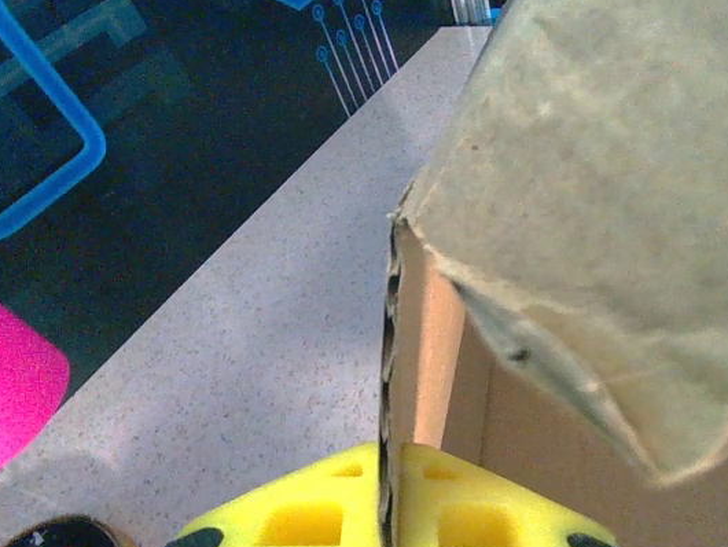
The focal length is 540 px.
quick check: pixel column 214, row 303 or pixel column 320, row 506 closer to cam? -> pixel column 320, row 506
Please compare pixel column 117, row 91 and pixel column 267, row 505 and say which is nearer to the camera. -> pixel column 267, row 505
I want to know how far pixel column 267, row 505 is from pixel column 212, row 187. -> 51.6 cm
